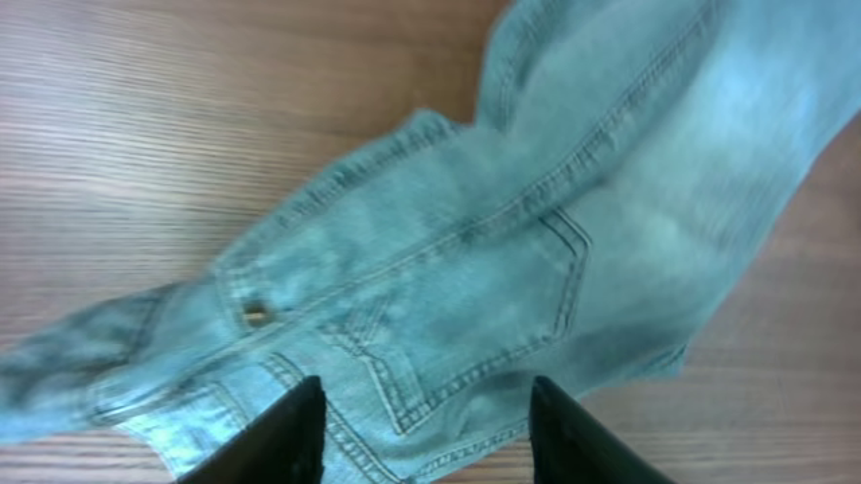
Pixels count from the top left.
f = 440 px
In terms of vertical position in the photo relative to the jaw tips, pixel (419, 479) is further down.
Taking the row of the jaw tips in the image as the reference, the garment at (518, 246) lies above it.
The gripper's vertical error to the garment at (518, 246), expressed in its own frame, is 43 mm down.
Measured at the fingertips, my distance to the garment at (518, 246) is 174 mm.
